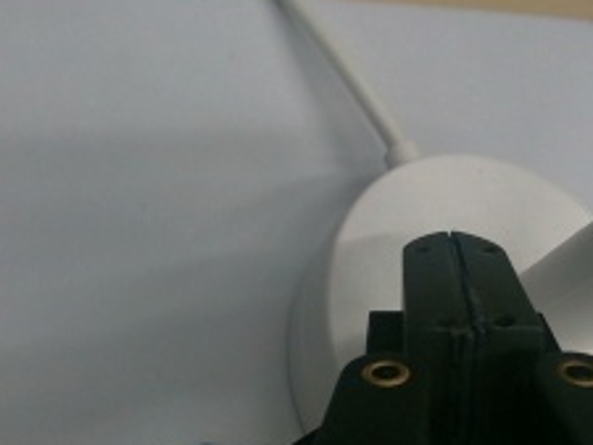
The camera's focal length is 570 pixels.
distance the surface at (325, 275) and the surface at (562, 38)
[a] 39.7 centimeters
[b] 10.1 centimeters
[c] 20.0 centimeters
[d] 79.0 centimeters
c
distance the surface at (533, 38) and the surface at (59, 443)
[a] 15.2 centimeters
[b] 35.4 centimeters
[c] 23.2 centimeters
c
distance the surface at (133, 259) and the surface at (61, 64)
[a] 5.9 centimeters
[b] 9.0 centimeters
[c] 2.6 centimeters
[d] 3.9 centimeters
a
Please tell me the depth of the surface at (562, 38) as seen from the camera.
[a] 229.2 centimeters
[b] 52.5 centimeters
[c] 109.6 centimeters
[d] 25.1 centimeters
d
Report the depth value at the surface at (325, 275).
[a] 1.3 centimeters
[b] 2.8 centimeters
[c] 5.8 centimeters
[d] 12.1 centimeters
d
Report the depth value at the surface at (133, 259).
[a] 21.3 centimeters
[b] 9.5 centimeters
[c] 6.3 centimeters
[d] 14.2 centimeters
d
